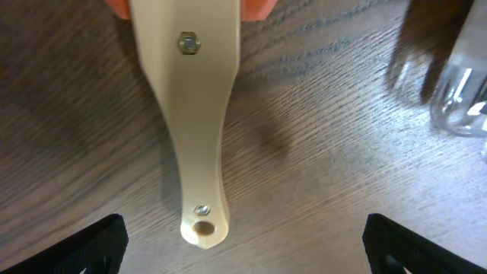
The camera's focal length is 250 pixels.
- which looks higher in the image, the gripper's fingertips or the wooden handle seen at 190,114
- The wooden handle seen at 190,114.
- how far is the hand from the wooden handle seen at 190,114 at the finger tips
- 4.7 cm.
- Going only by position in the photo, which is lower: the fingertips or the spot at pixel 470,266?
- The spot at pixel 470,266.
